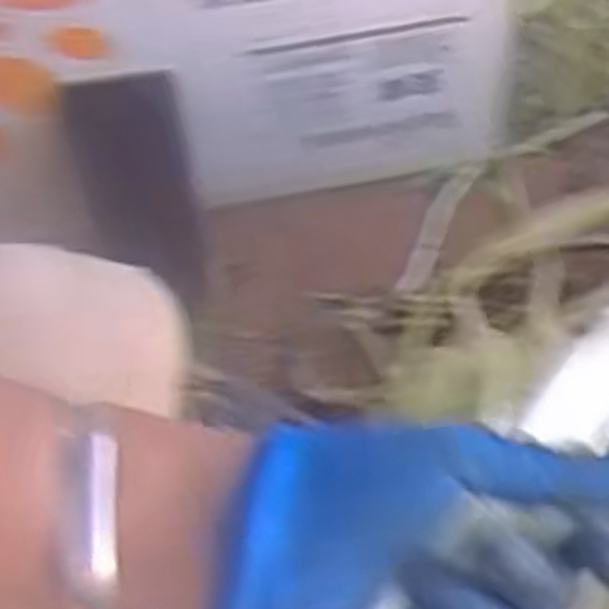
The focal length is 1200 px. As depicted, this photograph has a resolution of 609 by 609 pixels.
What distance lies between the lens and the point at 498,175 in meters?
0.948

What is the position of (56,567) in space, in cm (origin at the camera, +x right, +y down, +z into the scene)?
(-6.6, 7.0, 33.0)

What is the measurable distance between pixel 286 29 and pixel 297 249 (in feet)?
0.577

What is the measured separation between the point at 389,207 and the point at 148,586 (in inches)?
24.79

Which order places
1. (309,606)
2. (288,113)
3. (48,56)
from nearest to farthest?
(309,606), (48,56), (288,113)

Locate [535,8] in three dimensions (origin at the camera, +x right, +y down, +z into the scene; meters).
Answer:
(0.204, -0.262, 1.046)

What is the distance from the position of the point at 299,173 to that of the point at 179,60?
0.515 feet

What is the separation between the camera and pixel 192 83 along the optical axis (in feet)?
2.767

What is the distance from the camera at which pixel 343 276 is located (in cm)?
90.1

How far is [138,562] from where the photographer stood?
1.059ft

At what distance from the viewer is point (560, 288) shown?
84.0cm

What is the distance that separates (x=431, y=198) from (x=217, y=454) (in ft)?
2.043

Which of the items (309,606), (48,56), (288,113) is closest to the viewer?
(309,606)

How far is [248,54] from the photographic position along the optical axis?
832 mm

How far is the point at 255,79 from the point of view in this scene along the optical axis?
2.794ft

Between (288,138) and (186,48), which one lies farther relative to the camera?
(288,138)

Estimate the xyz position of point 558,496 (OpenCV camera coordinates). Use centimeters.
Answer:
(6.8, 5.2, 32.0)

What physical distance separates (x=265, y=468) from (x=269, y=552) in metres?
0.022

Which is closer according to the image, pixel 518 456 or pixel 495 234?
pixel 518 456

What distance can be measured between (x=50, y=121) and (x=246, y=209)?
7.14 inches

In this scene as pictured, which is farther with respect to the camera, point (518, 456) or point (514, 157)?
point (514, 157)

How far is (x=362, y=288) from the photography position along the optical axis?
0.896 m

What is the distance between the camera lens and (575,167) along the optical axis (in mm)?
961
